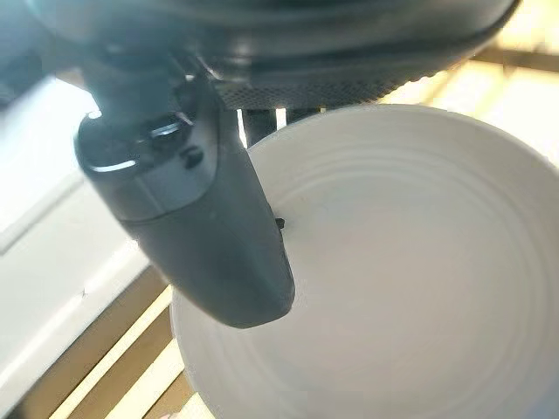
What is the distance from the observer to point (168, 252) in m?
0.047

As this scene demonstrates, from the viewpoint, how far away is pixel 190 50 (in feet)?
0.153

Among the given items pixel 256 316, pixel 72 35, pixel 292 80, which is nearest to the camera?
pixel 72 35

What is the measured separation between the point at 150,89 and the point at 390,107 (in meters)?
0.053

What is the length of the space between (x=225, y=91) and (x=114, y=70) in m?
0.021

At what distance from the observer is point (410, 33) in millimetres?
44

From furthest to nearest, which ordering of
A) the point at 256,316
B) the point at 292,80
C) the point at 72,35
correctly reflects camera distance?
the point at 256,316 → the point at 292,80 → the point at 72,35

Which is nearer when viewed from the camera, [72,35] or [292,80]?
[72,35]

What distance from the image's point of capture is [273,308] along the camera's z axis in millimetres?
75

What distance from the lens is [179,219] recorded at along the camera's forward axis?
0.045m

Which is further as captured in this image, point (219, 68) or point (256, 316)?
point (256, 316)

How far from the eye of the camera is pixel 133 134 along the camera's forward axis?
1.65 inches

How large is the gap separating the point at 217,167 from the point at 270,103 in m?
0.026

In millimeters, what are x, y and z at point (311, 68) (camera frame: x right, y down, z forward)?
(6, -29, 51)

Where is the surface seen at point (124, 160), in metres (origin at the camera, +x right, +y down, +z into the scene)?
(-0.023, -0.009, 0.039)

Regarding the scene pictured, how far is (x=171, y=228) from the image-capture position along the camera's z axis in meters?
0.045

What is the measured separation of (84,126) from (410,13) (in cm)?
7.2

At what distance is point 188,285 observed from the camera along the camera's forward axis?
53mm

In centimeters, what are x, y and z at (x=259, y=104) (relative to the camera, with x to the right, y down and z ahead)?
(-0.5, -2.8, 6.4)

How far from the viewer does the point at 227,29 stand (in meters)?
0.046
